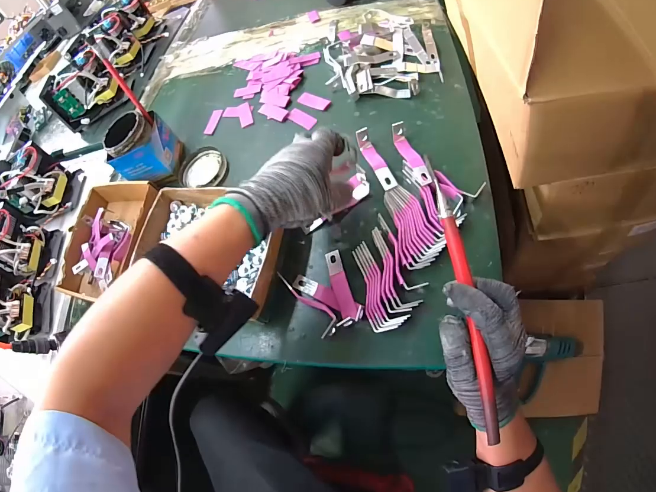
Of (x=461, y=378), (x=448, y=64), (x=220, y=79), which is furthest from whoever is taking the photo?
(x=220, y=79)

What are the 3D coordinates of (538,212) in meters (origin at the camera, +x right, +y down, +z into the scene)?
(0.328, -0.042, 0.494)

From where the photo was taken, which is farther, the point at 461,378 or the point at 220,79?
the point at 220,79

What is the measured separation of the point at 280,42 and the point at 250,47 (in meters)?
0.074

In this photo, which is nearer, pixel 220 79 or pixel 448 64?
pixel 448 64

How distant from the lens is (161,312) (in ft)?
0.828

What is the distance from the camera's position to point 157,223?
518 millimetres

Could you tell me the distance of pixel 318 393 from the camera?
1.101 meters

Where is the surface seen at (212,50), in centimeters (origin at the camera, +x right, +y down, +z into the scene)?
(-27.2, -46.4, 74.2)

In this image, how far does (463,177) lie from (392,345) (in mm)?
232

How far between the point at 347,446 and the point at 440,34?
1.106 m

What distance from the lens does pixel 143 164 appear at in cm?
54.5

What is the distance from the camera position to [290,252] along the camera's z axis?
47.4cm

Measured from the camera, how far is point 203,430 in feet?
1.947

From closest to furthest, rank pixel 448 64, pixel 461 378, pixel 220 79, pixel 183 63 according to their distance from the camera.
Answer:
pixel 461 378 → pixel 448 64 → pixel 220 79 → pixel 183 63

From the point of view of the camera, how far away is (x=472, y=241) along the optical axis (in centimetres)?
41.3

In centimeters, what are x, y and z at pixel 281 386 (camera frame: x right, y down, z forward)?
(-14.4, 45.7, 111.2)

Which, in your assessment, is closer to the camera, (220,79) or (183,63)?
(220,79)

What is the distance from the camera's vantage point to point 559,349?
76.4cm

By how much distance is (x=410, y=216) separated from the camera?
1.431 feet

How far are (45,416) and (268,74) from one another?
2.121 ft

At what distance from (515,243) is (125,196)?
74.0 centimetres

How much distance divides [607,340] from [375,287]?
115.7cm
